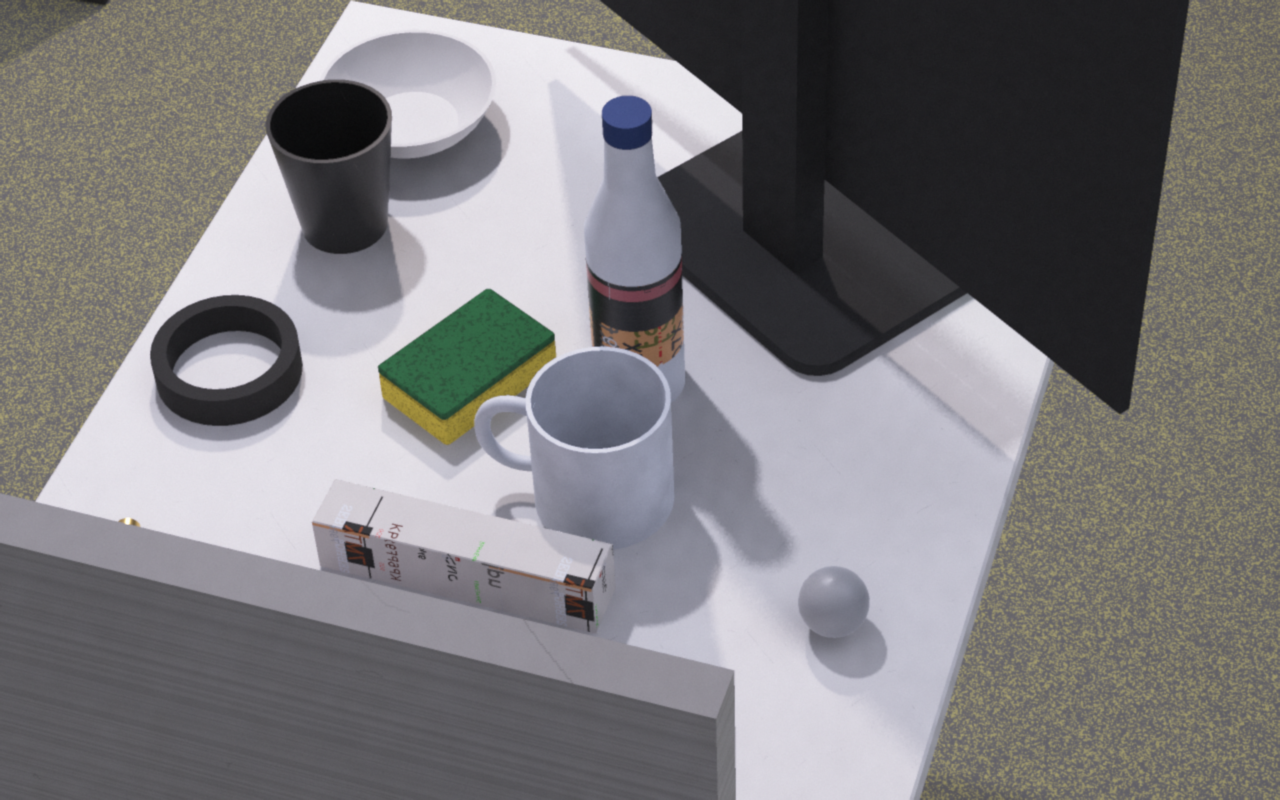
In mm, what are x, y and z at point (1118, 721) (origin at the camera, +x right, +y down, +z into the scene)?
(422, 284, 2362)

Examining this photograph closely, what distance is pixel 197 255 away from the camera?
6.077 feet

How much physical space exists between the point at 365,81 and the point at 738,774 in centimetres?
65.8

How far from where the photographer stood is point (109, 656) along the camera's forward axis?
3.062 feet

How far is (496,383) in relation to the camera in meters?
1.73

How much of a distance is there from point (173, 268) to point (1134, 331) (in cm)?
145.9

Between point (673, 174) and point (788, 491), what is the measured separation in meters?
0.30

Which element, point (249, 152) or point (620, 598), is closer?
point (620, 598)

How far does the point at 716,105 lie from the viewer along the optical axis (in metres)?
1.94

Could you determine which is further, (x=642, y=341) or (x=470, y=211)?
(x=470, y=211)

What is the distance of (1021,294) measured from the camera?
164.0 centimetres

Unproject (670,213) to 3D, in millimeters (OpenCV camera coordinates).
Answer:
(19, -114, 1642)

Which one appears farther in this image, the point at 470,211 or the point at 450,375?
the point at 470,211

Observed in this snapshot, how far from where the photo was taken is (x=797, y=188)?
1.75 metres

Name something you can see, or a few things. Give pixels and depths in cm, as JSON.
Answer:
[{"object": "bowl", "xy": [422, 85], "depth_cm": 195.7}, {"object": "monitor", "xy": [935, 155], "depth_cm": 164.4}]

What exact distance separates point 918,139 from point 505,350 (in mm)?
302

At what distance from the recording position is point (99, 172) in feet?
9.52

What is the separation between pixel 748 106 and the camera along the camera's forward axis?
1.75 m
